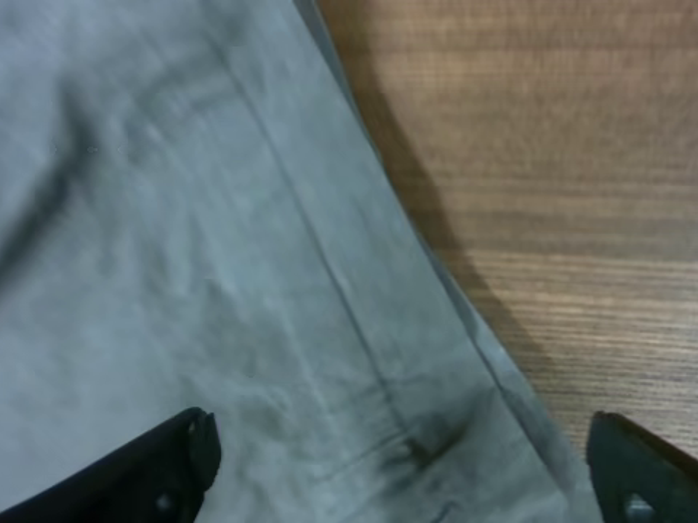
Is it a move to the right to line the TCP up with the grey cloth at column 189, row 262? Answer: no
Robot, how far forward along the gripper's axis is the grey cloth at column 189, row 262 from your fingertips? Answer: 78 millimeters ahead.
